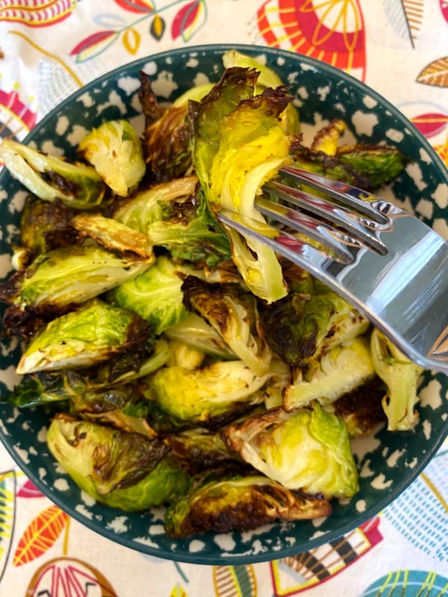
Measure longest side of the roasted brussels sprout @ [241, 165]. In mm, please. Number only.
48
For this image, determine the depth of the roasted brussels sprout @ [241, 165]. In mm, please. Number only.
155
